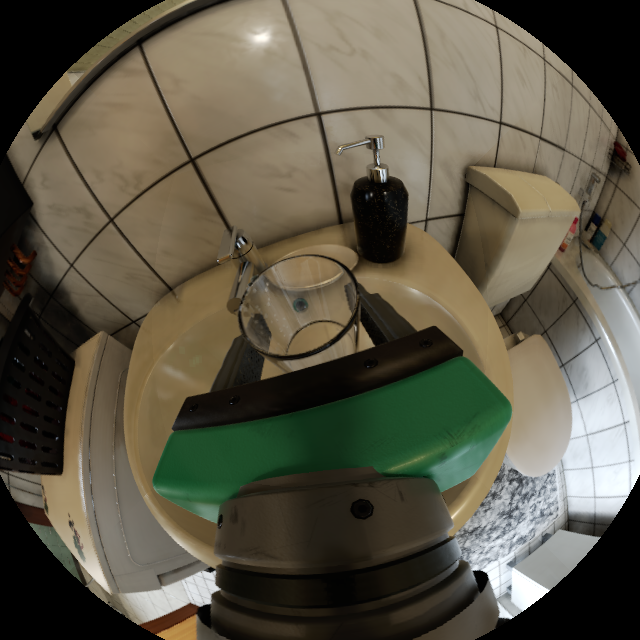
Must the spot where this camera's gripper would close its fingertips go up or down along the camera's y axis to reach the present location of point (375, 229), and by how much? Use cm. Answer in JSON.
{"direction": "up", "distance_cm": 10.8}

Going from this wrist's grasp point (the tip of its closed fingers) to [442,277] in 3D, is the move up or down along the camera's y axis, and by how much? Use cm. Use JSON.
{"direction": "up", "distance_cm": 5.3}

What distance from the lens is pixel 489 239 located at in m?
0.330

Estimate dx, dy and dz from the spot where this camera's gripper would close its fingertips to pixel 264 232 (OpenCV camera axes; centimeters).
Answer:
(-9.1, -15.4, 17.9)

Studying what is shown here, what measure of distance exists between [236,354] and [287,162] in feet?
0.990

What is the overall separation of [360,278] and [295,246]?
14.0 cm

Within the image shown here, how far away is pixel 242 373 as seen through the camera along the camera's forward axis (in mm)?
112

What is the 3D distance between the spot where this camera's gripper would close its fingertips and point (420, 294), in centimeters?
17.2

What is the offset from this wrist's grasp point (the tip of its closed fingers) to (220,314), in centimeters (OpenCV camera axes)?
(-15.4, -0.1, 14.5)

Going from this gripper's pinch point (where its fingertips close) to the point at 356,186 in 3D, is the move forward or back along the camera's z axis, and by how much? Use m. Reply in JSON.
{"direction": "forward", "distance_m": 0.042}

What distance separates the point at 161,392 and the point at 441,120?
2.294 ft

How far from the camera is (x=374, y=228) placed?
0.250m

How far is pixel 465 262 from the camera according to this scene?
17.64 inches

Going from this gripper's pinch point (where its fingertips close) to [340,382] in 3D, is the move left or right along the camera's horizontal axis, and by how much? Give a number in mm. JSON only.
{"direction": "right", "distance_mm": 18}

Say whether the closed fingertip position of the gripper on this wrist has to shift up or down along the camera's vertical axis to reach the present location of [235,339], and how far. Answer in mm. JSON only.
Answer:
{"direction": "down", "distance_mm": 22}

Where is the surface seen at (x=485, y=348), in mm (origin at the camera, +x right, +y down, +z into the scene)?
(197, 34, 201)

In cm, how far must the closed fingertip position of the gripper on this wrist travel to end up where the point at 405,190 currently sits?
19.5

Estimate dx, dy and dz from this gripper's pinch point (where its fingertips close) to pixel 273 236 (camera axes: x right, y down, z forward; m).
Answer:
(-0.076, -0.149, 0.191)

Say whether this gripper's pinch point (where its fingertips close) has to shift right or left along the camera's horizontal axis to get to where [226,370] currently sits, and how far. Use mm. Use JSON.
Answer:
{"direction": "left", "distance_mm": 41}

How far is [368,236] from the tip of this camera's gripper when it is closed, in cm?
15.3
